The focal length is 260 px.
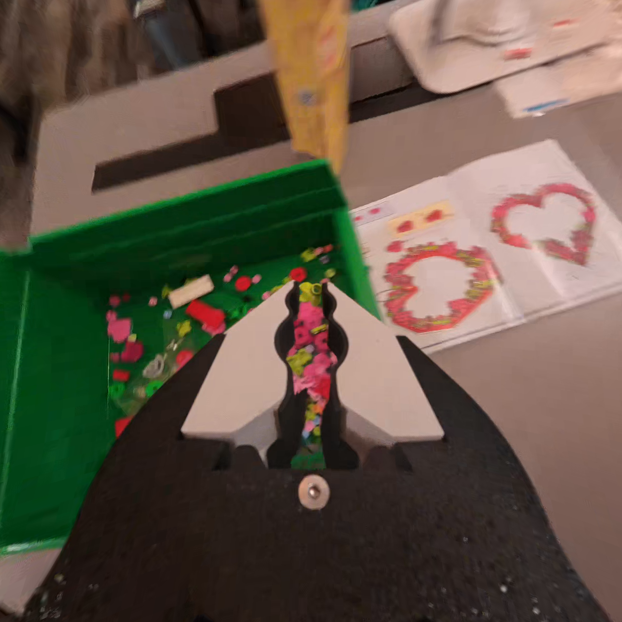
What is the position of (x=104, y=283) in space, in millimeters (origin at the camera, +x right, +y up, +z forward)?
(-211, 28, 266)

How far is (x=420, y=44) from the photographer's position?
0.334 metres

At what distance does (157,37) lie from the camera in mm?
1288

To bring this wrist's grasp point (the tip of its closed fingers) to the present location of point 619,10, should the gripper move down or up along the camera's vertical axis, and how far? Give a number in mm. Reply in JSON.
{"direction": "up", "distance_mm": 343}

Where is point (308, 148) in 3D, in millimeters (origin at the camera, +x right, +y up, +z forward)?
(-3, 190, 306)

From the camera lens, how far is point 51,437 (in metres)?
0.213

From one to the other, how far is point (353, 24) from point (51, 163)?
46.7 centimetres

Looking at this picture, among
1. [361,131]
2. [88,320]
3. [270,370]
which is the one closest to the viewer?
[270,370]

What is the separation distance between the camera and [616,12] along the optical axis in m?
0.311

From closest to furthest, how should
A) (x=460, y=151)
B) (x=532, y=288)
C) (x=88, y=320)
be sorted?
1. (x=532, y=288)
2. (x=88, y=320)
3. (x=460, y=151)

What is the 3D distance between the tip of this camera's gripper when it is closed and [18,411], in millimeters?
244

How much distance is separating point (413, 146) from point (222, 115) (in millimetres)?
255

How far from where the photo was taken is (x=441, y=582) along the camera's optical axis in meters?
0.040

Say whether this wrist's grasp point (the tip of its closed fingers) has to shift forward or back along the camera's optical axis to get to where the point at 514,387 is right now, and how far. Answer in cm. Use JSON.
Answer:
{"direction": "forward", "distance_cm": 7.5}

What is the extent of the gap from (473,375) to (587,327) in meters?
0.109

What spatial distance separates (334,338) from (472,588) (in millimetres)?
75

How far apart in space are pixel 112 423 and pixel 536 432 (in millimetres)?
387

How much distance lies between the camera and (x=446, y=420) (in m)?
0.067

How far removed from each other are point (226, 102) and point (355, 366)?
430 mm

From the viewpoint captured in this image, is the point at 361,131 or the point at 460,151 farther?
the point at 361,131

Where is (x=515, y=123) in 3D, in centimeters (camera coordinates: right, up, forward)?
(22.9, 21.0, 29.2)

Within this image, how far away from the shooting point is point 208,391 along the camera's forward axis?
74 mm

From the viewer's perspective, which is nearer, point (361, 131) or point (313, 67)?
point (313, 67)

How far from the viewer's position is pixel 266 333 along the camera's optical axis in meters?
0.096

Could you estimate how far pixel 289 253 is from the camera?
0.280 meters

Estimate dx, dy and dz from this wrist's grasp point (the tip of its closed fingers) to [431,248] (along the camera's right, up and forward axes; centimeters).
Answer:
(12.3, 4.8, 11.3)
